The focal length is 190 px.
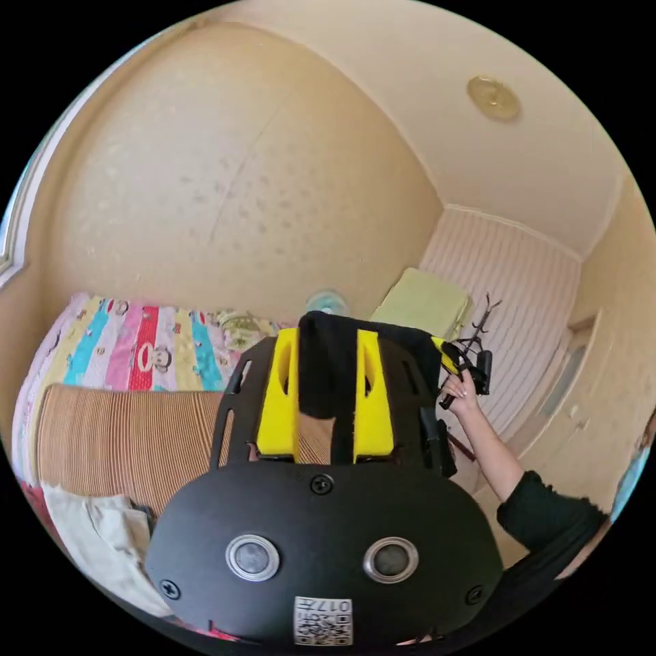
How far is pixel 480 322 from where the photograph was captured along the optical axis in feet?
6.233

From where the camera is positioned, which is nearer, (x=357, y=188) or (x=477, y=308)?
(x=357, y=188)

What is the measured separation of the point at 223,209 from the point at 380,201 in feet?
4.635

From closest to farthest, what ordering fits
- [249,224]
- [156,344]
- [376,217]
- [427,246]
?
[156,344] < [249,224] < [376,217] < [427,246]

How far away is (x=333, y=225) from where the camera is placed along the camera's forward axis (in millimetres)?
1471

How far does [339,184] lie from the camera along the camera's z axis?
50.89 inches

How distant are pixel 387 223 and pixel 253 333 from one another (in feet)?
5.540

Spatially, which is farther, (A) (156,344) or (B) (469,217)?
(B) (469,217)

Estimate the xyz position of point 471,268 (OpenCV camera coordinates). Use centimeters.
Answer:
(179.5, -84.5, 199.0)

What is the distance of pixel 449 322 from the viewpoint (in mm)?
1908

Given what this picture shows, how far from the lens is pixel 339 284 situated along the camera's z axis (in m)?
1.839

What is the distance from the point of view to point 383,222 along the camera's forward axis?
1.743 meters

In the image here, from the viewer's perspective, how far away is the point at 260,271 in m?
1.325

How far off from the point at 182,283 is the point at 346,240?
136.6cm

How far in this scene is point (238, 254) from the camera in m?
1.171

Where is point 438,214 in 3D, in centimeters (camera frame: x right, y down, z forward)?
(153.8, -171.8, 219.5)

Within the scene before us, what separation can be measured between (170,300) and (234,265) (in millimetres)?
508

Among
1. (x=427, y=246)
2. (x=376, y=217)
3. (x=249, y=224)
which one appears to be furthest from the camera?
(x=427, y=246)

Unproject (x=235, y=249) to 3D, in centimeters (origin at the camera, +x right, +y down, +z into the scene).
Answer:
(-64.4, -58.4, 114.2)

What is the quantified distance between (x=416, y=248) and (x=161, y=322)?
8.916 feet

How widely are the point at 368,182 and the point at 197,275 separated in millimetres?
1609

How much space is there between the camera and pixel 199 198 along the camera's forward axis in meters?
0.840

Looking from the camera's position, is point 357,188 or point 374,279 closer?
point 357,188
